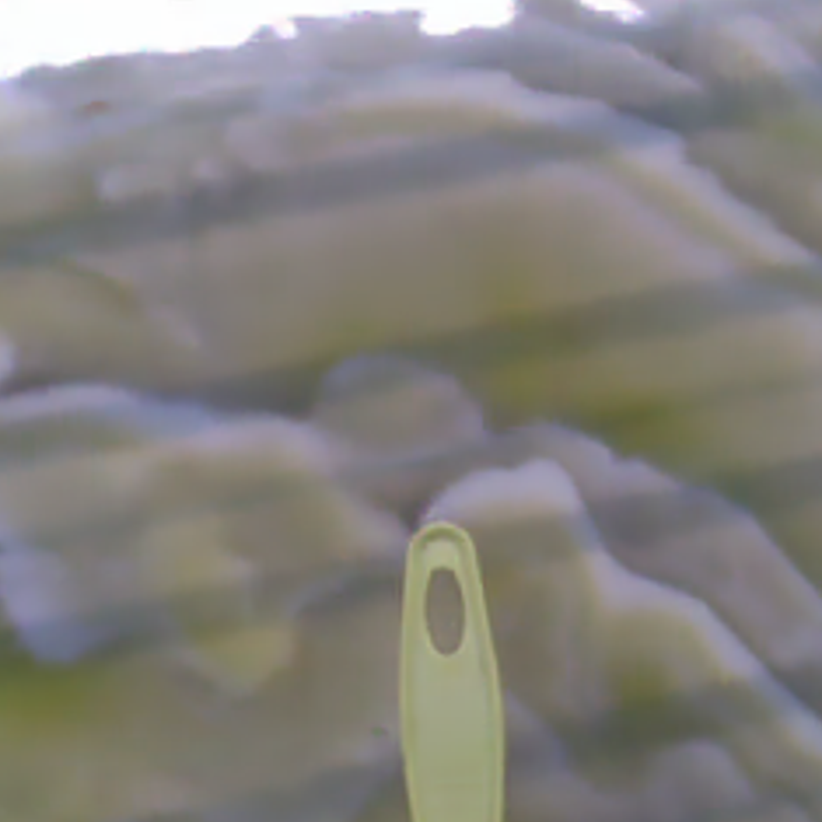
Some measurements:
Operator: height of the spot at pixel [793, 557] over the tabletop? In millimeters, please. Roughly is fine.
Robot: 0
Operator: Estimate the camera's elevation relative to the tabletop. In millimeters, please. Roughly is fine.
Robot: 306
